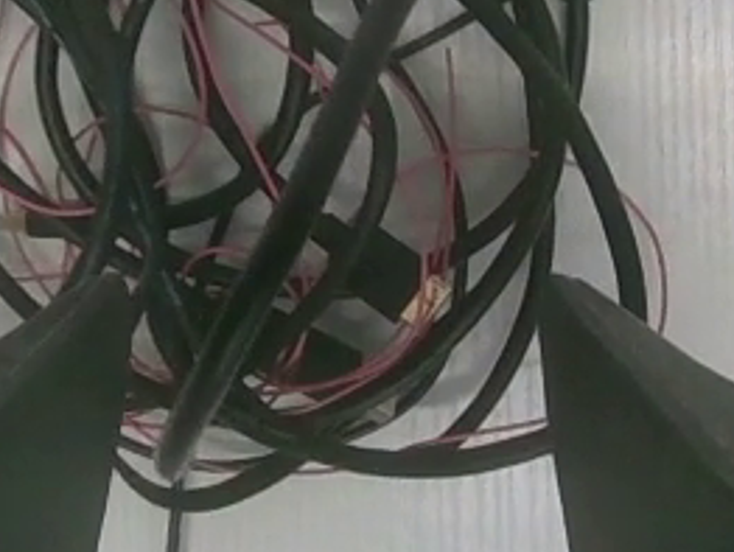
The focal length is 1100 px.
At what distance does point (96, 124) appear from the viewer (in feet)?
0.932

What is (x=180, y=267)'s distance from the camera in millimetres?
266

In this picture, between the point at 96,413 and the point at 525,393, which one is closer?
the point at 96,413

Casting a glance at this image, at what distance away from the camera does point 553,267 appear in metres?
0.274

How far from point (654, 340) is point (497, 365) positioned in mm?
155

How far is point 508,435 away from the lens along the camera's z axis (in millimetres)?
282

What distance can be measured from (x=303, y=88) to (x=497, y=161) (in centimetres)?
5.1

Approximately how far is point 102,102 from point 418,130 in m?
0.077

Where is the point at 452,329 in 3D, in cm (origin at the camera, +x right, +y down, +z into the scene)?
(2.0, 1.2, 26.0)

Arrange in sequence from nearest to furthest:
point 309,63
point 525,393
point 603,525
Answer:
point 603,525
point 309,63
point 525,393

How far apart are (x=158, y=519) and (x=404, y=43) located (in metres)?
0.145

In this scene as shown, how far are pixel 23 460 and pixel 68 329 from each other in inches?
0.86

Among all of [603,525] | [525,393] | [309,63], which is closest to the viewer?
[603,525]

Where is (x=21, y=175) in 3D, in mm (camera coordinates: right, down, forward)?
(-94, -27, 292)

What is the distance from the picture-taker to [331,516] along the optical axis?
0.295 metres

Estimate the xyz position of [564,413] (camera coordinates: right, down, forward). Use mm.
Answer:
(24, 17, 137)

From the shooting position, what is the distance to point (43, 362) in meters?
0.111

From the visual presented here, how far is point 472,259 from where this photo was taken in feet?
0.898

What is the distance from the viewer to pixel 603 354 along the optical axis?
0.383 ft

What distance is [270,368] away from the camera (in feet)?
0.887

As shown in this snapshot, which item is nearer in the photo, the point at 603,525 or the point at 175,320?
the point at 603,525

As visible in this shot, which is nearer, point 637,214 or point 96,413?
point 96,413
